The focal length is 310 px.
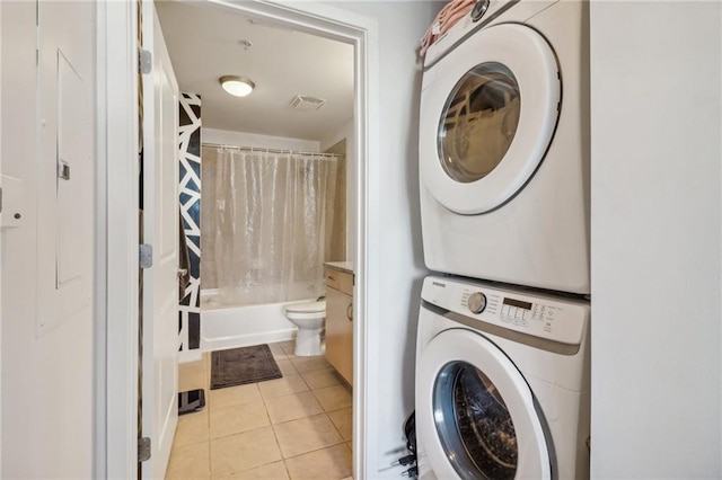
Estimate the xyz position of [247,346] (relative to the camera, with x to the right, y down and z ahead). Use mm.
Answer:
(-1035, 973, 2801)

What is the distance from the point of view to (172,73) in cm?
145

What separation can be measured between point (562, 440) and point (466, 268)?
0.49m

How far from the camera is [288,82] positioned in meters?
2.37

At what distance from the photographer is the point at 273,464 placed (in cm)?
139

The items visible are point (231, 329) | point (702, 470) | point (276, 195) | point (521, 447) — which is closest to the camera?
point (702, 470)

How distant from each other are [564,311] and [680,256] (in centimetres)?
27

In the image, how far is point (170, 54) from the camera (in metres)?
1.96

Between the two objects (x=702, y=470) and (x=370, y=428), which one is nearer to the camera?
(x=702, y=470)

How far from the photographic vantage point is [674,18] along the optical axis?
49cm

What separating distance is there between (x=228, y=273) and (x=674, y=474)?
3.17m

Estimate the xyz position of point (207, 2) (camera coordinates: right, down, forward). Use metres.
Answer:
(-0.53, -0.82, 1.06)

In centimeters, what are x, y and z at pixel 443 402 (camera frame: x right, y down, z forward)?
(28, 55, 104)

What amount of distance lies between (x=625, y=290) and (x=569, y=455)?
15.8 inches

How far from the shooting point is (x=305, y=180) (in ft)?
11.1

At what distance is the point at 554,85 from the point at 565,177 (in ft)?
0.73

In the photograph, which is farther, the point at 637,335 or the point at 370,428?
the point at 370,428

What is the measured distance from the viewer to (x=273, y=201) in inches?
128

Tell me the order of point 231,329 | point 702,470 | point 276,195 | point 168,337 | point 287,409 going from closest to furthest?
1. point 702,470
2. point 168,337
3. point 287,409
4. point 231,329
5. point 276,195

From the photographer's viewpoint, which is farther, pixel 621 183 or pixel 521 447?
pixel 521 447

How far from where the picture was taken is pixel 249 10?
110 centimetres

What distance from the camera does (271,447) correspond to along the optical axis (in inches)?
59.1

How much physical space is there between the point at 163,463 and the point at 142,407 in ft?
1.19
